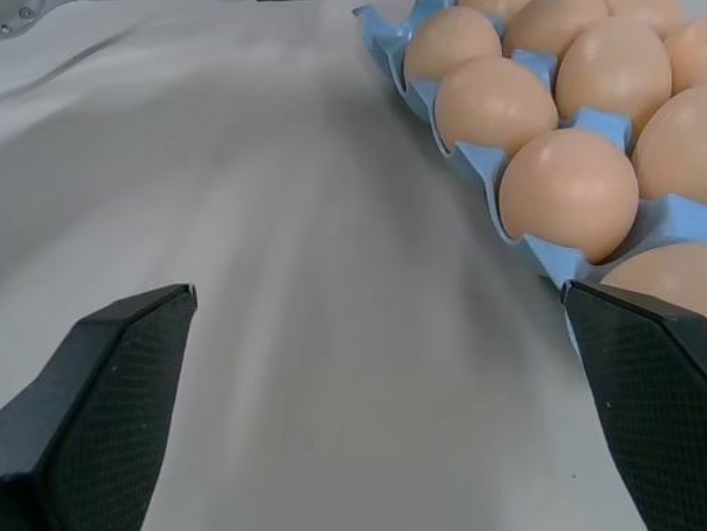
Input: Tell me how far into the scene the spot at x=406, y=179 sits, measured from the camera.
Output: 22.6 centimetres.
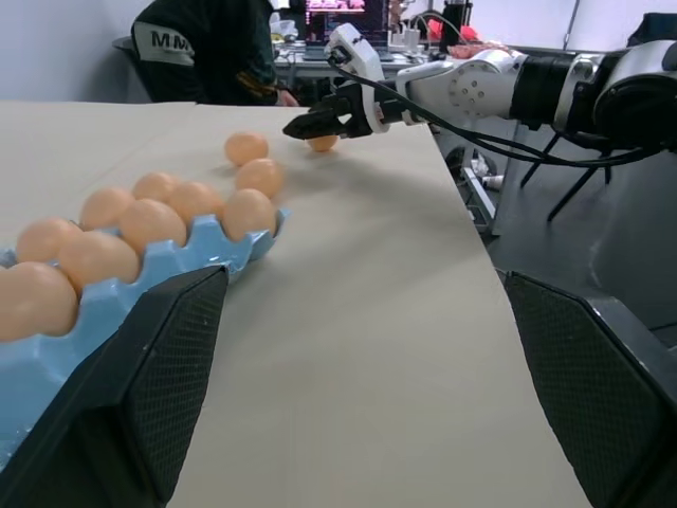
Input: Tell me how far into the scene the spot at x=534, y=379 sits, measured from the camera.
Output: 9.0 centimetres.
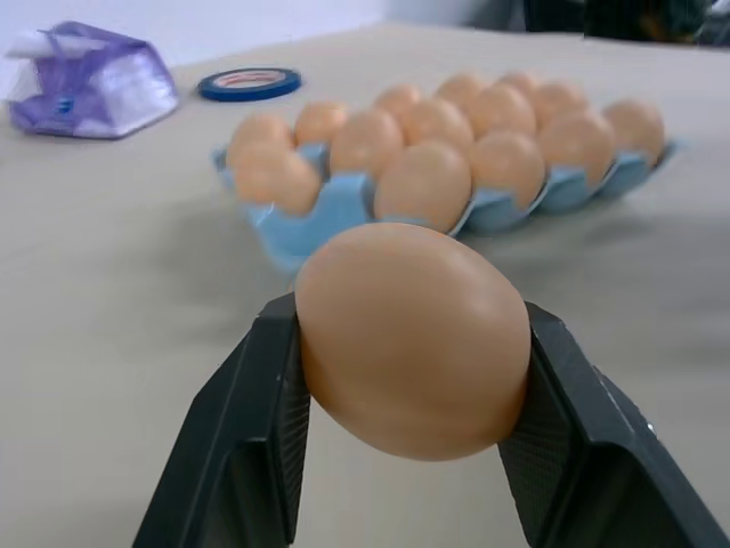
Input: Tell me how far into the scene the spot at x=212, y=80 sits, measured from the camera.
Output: 50.3 centimetres.
